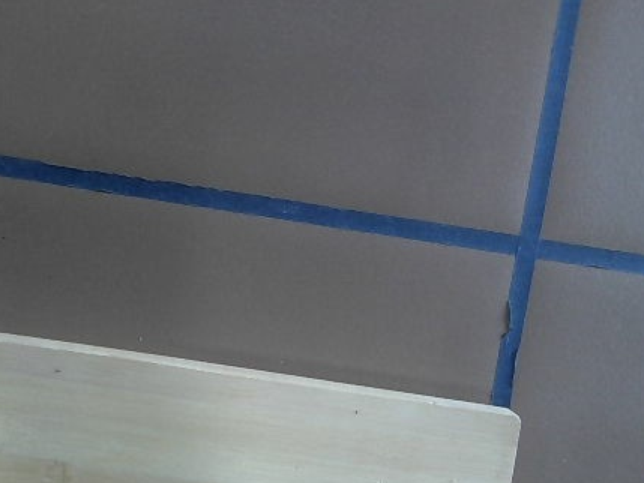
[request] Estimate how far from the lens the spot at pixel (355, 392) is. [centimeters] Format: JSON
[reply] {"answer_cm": 33.7}
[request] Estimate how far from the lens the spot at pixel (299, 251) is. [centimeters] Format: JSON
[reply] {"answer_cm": 34.6}
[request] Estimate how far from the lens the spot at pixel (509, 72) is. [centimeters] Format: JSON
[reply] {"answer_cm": 35.4}
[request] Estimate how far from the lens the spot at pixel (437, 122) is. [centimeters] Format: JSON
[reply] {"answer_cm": 35.1}
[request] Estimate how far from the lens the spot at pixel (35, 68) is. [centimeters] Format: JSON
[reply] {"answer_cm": 33.2}
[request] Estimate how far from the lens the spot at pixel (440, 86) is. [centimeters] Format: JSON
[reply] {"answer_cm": 35.1}
